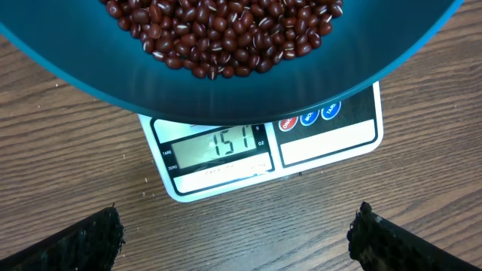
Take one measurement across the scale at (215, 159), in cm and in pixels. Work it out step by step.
Actual size ~ 15.3 cm
Edges: (154, 160), (382, 128)
Size in pixels = sqrt((382 - 154)**2 + (160 - 128)**2) = 230 px
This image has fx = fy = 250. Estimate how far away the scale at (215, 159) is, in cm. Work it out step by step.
Distance = focal length * actual size / size in pixels = 250 * 15.3 / 230 = 16.6 cm
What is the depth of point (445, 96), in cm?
18.1
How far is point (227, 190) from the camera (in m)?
0.167
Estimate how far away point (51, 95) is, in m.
0.165
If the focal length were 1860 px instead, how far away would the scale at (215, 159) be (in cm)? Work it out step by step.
Distance = focal length * actual size / size in pixels = 1860 * 15.3 / 230 = 123.7 cm
